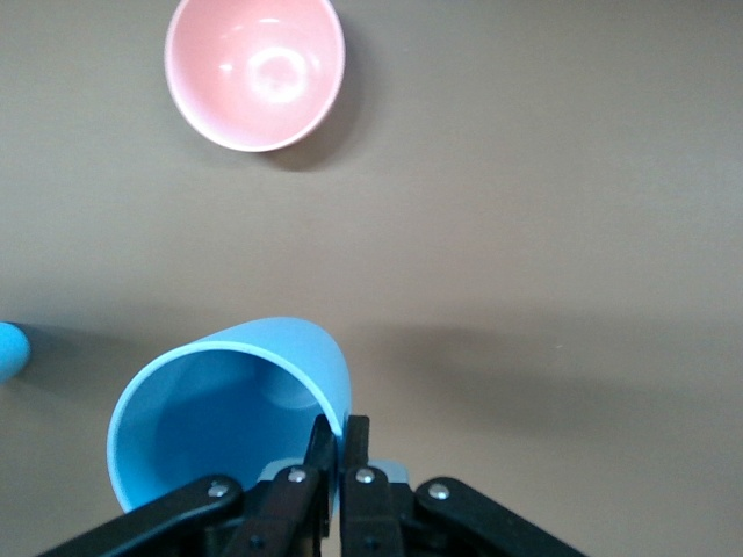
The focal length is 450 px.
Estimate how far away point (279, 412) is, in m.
0.244
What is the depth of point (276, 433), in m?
0.229
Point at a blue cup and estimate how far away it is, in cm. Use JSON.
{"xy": [228, 403], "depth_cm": 22.4}
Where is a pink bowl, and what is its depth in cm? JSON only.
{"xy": [253, 66], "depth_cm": 37.1}
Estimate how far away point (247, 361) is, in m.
0.247
